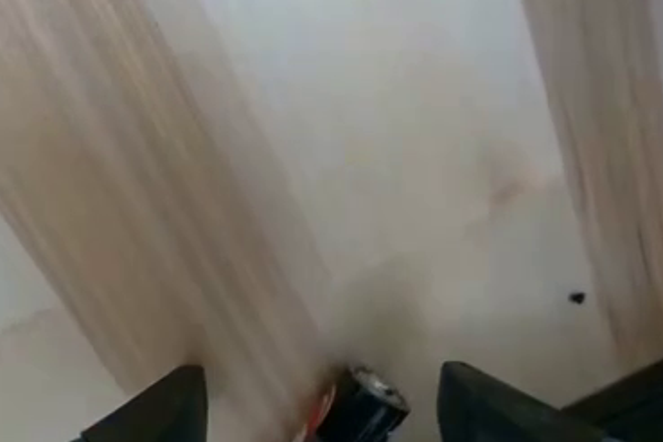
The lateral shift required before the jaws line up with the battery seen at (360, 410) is 0.2 inches right.
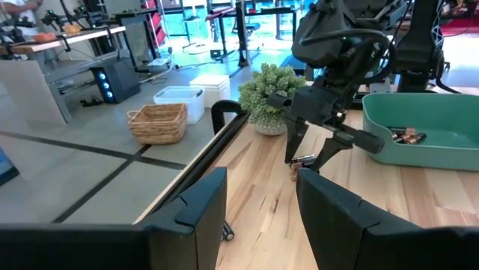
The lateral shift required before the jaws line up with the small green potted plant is 2.2 inches right.
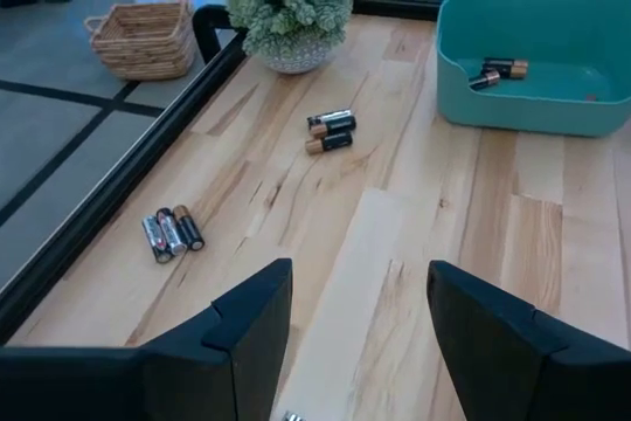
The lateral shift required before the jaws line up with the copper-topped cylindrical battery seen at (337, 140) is 0.1 inches left.
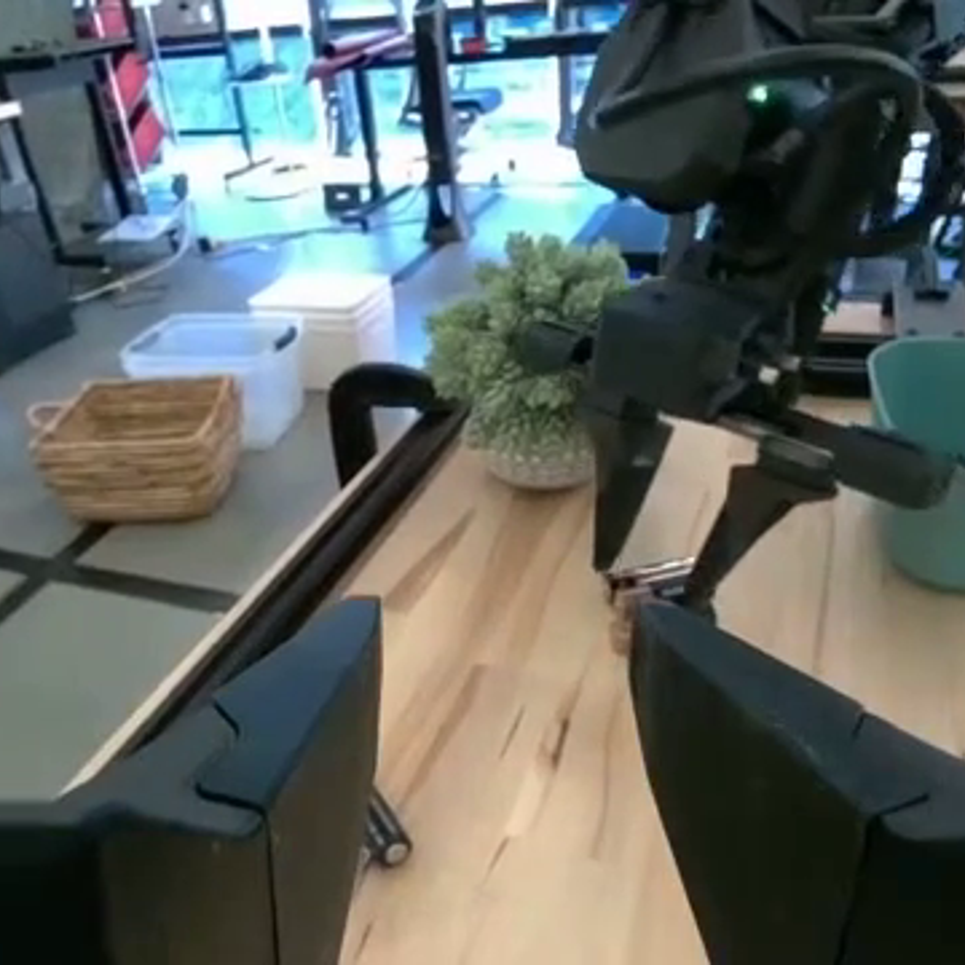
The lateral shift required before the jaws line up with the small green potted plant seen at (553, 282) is 2.1 inches right.
